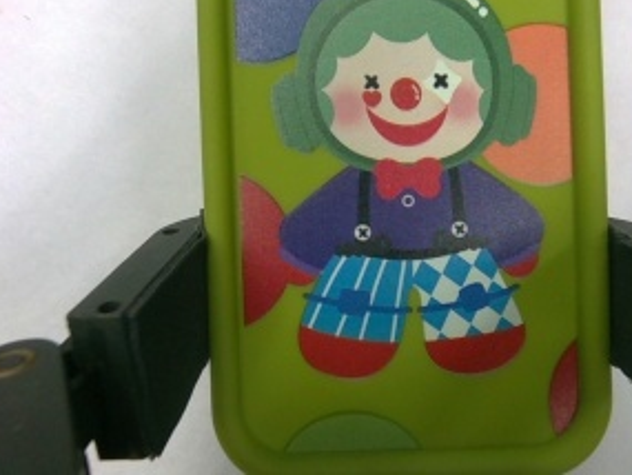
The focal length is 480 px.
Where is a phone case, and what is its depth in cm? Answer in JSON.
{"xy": [400, 67], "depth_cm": 8.0}
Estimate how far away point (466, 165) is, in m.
0.081
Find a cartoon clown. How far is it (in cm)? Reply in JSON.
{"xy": [413, 236], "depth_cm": 8.1}
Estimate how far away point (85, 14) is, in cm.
15.6
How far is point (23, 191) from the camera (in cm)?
14.3
